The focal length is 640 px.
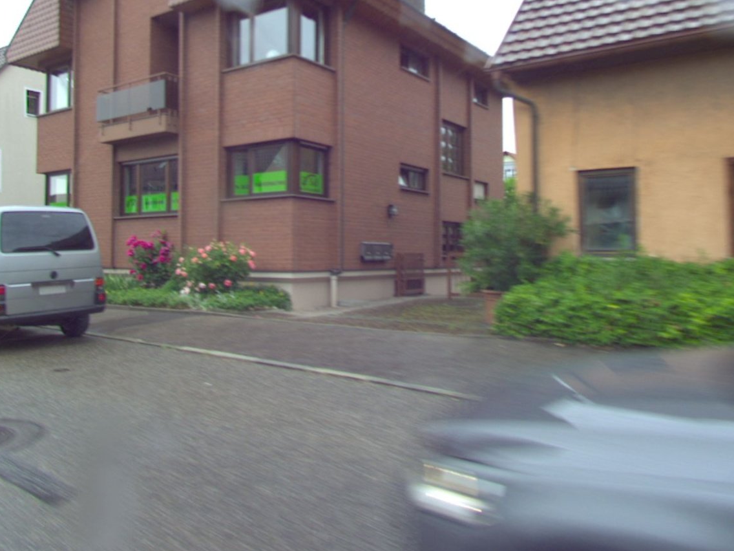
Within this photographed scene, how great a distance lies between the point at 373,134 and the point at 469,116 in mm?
5559

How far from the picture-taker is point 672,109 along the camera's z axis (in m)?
9.06

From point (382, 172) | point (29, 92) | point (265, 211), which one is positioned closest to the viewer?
point (265, 211)

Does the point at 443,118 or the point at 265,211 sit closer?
the point at 265,211

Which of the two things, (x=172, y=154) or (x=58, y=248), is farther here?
(x=172, y=154)

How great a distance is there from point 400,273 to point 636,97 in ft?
25.3

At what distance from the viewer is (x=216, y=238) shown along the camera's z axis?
1366 cm

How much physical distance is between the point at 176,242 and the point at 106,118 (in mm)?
3703

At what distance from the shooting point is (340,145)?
13.7 meters

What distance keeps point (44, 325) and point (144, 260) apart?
19.1 ft

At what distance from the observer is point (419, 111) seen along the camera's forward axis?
17043 millimetres

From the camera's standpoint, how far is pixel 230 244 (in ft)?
44.5

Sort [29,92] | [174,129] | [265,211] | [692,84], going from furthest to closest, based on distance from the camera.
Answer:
[29,92], [174,129], [265,211], [692,84]

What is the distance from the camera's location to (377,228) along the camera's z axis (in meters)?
15.2

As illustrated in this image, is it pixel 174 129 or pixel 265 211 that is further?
pixel 174 129

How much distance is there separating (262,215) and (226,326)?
3.27 metres

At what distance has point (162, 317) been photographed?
11.8 metres

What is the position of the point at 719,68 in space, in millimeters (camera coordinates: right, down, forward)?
(4609, -2648, 8714)

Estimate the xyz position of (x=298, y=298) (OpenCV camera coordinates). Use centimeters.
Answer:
(-141, 44, 1305)

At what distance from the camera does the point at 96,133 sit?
1612cm

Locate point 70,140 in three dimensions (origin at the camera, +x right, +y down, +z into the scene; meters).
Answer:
(-8.11, -3.55, 16.81)

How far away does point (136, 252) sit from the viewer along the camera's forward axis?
49.9 feet

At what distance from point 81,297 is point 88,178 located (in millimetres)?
8565
